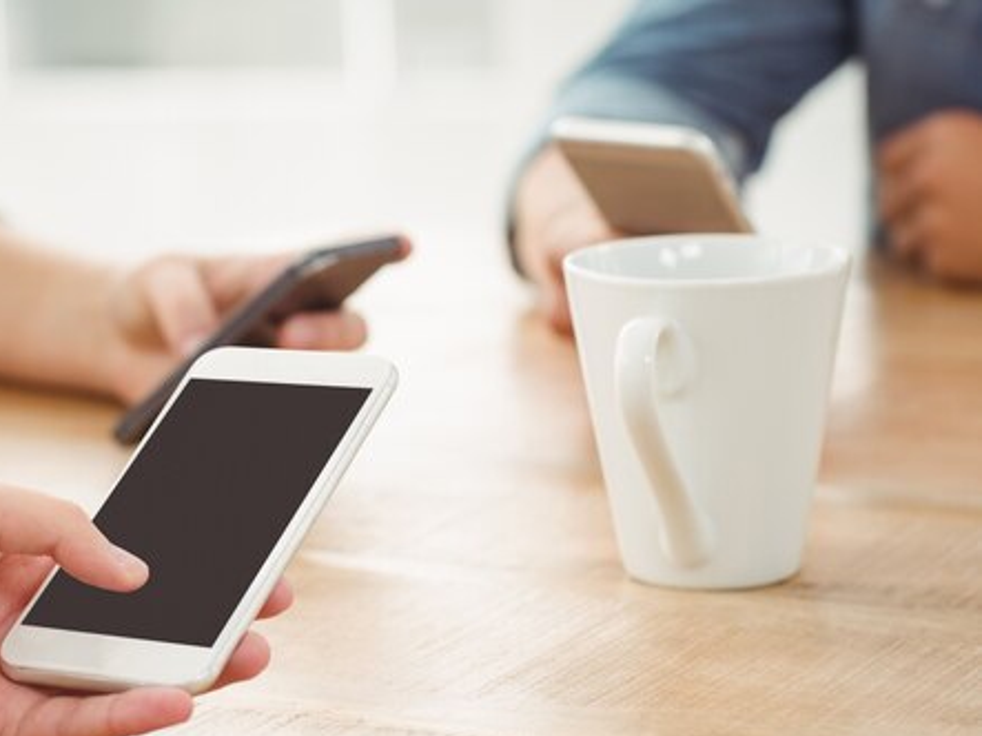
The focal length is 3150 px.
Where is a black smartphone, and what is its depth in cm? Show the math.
Pixel: (275, 309)
Edge pixels: (116, 426), (402, 236)
Apparent span = √((402 - 116)² + (426 - 236)²) = 343 px
Real span ≈ 13.4 cm
Depth = focal length · real span / apparent span = 3150 · 13.4 / 343 = 123.1 cm
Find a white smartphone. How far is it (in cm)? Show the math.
Pixel: (205, 517)
Edge pixels: (63, 686), (346, 353)
Apparent span = √((346 - 63)² + (686 - 353)²) = 437 px
Real span ≈ 13.1 cm
Depth = focal length · real span / apparent span = 3150 · 13.1 / 437 = 94.4 cm
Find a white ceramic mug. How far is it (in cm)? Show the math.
Pixel: (710, 395)
Edge pixels: (701, 236), (714, 586)
Apparent span = √((714 - 701)² + (586 - 236)²) = 350 px
Real span ≈ 11.3 cm
Depth = focal length · real span / apparent span = 3150 · 11.3 / 350 = 101.7 cm
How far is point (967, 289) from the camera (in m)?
1.512
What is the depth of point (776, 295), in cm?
100.7
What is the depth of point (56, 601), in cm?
93.4
